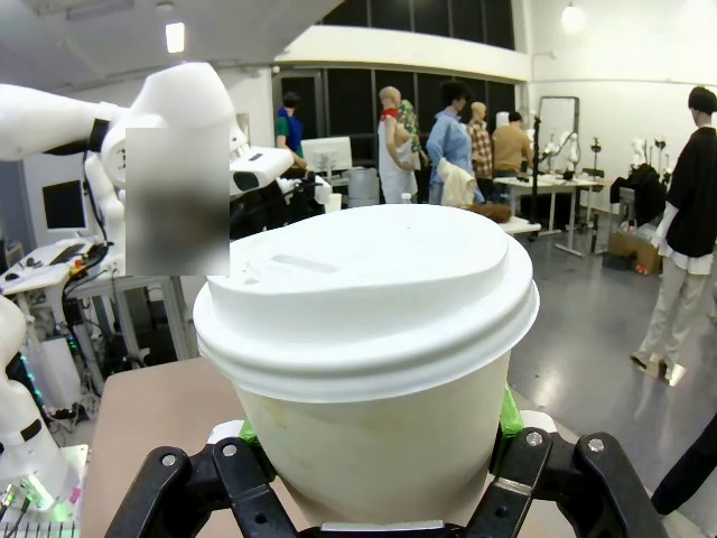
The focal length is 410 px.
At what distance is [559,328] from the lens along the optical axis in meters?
2.771

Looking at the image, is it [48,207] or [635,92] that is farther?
[635,92]

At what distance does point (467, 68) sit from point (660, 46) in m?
3.493

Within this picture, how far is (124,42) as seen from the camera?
329.4cm

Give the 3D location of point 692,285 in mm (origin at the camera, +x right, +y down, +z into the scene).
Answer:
(1992, 36, 1846)

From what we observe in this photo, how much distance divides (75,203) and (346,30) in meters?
5.211

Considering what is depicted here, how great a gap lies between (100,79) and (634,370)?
714.6cm

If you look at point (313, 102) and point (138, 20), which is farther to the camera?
point (313, 102)

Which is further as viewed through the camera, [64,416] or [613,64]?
[613,64]

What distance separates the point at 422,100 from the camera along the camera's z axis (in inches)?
257.67

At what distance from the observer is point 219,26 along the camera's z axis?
11.936 ft

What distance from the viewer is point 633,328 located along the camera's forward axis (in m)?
2.648

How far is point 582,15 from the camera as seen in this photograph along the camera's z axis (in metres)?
5.099

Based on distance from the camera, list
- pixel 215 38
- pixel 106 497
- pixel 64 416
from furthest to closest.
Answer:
1. pixel 215 38
2. pixel 64 416
3. pixel 106 497

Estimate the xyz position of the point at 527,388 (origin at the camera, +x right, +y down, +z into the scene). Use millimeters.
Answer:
(966, 623, 2146)

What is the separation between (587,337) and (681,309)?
0.779 m

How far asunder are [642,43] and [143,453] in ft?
23.139

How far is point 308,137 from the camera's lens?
6.276 m

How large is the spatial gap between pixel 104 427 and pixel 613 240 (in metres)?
5.007

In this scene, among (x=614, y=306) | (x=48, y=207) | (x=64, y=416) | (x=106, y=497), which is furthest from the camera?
(x=614, y=306)

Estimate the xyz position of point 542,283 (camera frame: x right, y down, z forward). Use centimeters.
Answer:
(176.5, 3.6, 363.9)

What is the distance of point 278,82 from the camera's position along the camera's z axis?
590.3cm

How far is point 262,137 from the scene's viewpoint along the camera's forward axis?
20.080ft
